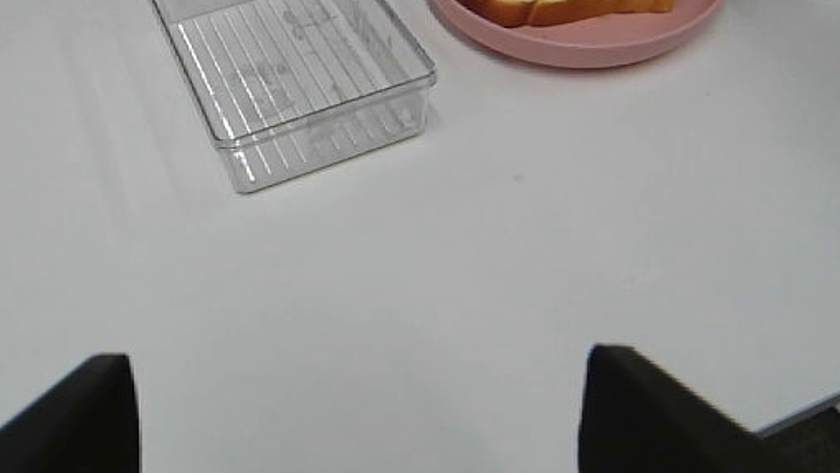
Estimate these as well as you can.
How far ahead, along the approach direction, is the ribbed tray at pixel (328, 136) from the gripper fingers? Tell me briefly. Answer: 34.5 cm ahead.
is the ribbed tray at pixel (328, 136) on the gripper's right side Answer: No.
